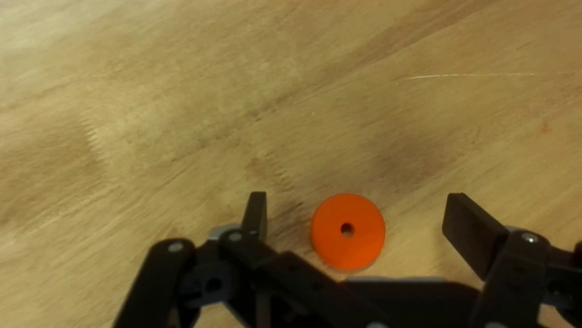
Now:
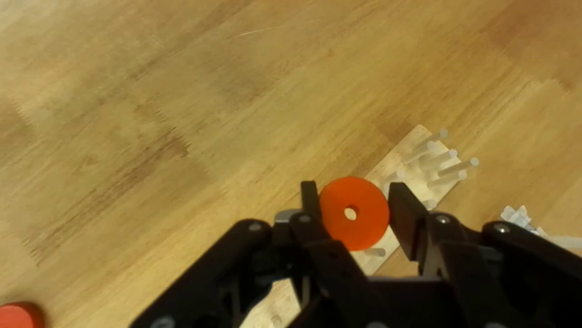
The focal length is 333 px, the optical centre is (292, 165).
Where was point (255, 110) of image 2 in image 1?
[423, 197]
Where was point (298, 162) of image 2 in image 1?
hidden
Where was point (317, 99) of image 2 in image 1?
[520, 197]
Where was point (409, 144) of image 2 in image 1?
out of view
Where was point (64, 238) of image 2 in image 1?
out of view
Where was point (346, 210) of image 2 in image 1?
out of view
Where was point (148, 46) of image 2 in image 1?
[280, 73]
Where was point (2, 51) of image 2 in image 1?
[86, 48]
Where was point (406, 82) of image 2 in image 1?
out of view
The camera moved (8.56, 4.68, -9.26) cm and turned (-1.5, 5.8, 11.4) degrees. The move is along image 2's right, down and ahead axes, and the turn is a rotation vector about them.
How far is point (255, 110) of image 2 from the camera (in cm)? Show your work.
In image 1: (423, 197)
Lens distortion: small
Without the rotation = (423, 197) rotated by (1.5, -5.8, -11.4) degrees = (388, 165)
Shift in x = 388 − 255 = 133 px
Pixels from centre = 388 − 292 = 96 px
Depth = (focal length × move right − pixels from centre × move ahead) / shift = (333 × 8.56 − 96 × (-9.26)) / 133 = (2850.48 − (-888.96)) / 133 = 3739.44 / 133 = 28.1 cm
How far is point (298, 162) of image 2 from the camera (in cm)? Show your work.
In image 1: hidden, so can't triangulate
Depth by eye ≈ 27.3 cm
